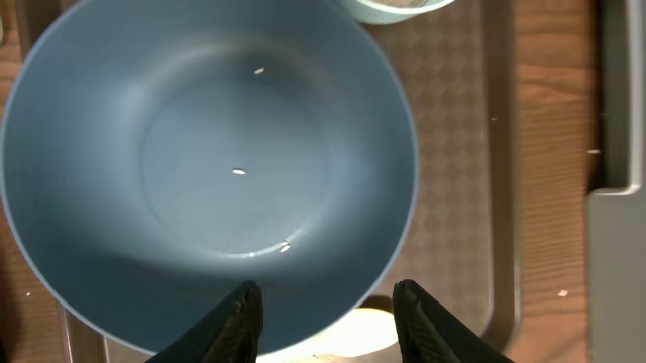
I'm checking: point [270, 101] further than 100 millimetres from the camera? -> yes
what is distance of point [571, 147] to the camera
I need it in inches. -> 10.1
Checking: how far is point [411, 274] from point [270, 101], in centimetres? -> 15.6
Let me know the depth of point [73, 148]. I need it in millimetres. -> 172
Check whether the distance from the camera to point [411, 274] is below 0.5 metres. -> yes
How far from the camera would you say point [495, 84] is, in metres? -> 0.239
